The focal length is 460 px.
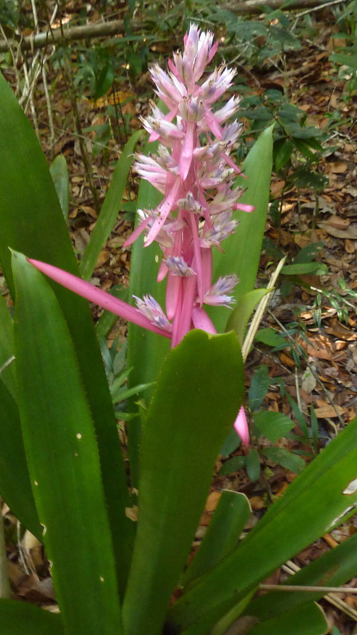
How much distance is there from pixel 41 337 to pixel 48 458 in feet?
0.46

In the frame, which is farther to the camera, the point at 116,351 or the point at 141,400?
the point at 116,351

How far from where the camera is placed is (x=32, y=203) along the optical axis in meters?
0.65

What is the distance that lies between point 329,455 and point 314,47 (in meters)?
2.81

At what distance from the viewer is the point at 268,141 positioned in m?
0.83

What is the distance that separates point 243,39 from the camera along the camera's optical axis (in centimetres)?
138

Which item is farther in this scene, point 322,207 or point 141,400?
point 322,207

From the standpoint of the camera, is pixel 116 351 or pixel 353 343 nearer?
pixel 116 351

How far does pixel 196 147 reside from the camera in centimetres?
54

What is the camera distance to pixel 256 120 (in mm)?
1433

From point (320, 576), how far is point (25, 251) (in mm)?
727

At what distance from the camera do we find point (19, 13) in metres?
1.72

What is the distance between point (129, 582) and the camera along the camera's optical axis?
0.71 m

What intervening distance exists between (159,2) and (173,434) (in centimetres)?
222

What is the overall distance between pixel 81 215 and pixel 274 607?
2.04 m

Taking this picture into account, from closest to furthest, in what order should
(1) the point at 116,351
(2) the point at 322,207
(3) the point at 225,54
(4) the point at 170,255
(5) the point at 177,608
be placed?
(4) the point at 170,255 → (5) the point at 177,608 → (1) the point at 116,351 → (3) the point at 225,54 → (2) the point at 322,207

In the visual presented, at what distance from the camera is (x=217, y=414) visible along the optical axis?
1.58 feet

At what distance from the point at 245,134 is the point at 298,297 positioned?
0.71 meters

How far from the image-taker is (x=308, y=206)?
2.15 metres

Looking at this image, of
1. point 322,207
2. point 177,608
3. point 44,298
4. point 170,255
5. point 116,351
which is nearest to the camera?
point 44,298

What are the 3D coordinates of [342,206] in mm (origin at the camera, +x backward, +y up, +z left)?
(-2146, 519, -772)

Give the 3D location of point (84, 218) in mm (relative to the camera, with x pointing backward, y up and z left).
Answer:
(-2404, 521, 496)

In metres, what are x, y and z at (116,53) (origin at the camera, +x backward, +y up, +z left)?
(-1.96, 1.13, 0.26)
